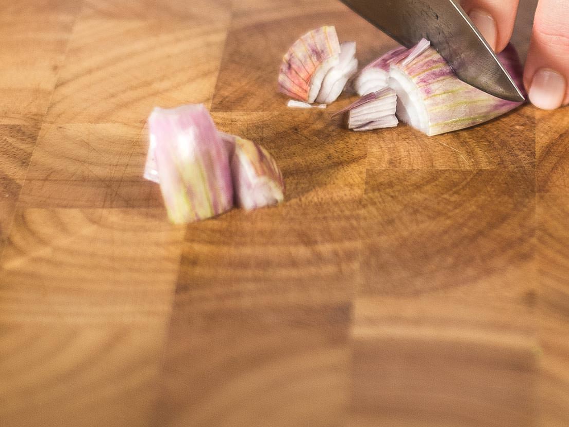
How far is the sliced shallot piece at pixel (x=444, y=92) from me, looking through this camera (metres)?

0.349 m

